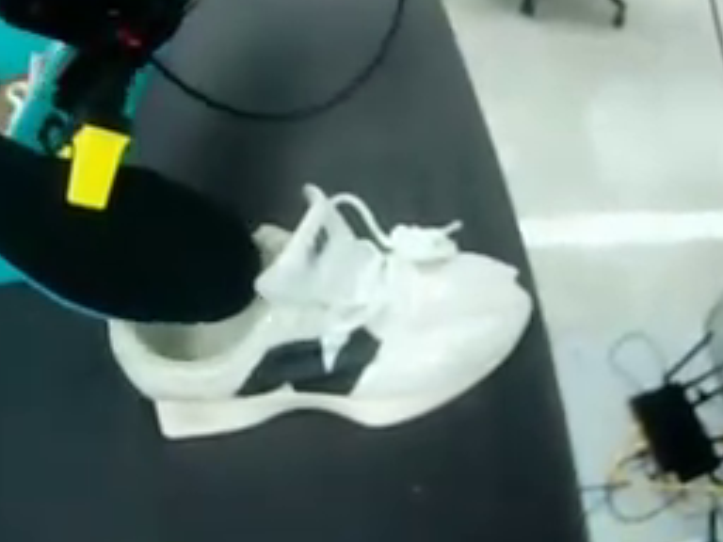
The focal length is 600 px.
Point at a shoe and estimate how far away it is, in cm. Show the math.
Pixel: (371, 328)
Endpoints: (257, 233), (388, 424)
Size in the image = √((388 − 257)² + (424 − 233)²) = 232 px
True size ≈ 15.8 cm
Depth = focal length × true size ÷ size in the image = 600 × 15.8 ÷ 232 = 40.9 cm
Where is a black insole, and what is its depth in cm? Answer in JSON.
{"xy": [145, 258], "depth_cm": 29.6}
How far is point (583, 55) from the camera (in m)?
1.920
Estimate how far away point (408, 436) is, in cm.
41.6
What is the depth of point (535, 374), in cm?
43.9
